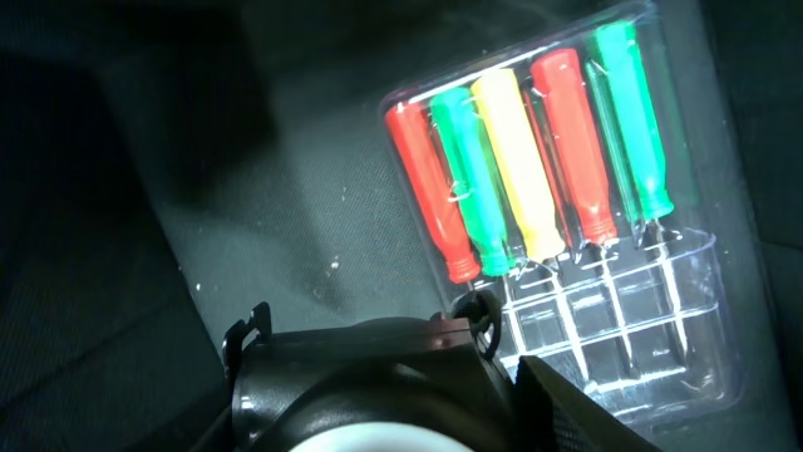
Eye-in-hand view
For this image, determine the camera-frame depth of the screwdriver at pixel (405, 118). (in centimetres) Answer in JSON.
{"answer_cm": 11.4}

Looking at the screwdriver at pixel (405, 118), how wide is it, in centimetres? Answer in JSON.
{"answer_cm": 1.0}

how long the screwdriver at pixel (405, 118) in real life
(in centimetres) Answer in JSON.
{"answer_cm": 5.5}

